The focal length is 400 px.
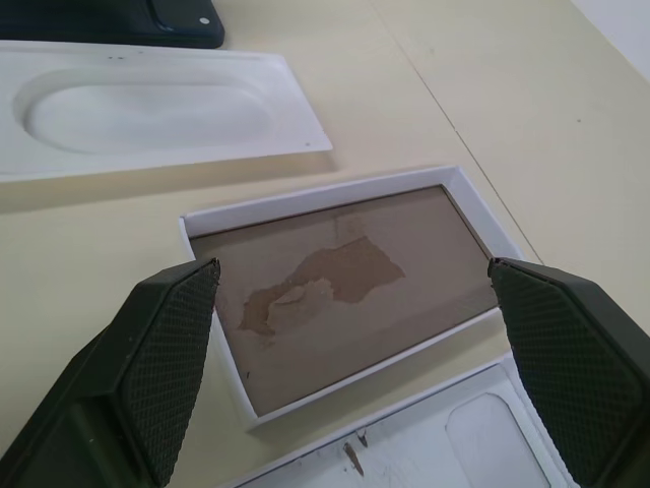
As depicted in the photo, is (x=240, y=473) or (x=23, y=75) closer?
(x=240, y=473)

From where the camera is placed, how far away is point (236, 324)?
0.585 feet

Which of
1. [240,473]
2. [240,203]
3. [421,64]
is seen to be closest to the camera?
[240,473]

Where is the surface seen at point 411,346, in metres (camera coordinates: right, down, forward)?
(0.046, 0.051, 0.199)

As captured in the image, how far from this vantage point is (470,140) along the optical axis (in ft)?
1.049

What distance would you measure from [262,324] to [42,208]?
0.367 feet

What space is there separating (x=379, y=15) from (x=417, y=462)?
381 millimetres

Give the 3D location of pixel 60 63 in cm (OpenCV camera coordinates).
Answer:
(-14.5, -10.1, 22.1)

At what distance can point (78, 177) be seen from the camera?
191 millimetres

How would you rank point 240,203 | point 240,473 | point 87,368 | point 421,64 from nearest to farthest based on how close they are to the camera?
point 87,368 < point 240,473 < point 240,203 < point 421,64

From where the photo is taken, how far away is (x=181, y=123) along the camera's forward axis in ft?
0.758

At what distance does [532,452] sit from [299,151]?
0.650 feet

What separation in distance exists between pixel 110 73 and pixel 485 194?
25.8 centimetres

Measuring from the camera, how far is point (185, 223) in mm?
187

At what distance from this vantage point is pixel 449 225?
0.843ft

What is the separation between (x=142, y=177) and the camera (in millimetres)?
203

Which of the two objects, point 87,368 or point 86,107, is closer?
point 87,368

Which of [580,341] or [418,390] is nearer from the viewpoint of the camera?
[580,341]

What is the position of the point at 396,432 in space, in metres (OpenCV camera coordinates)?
(0.033, 0.081, 0.172)

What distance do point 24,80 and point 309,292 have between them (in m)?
0.186

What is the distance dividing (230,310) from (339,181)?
0.110 meters

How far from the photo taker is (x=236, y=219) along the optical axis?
0.202m

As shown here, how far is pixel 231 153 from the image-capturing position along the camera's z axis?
22.2cm
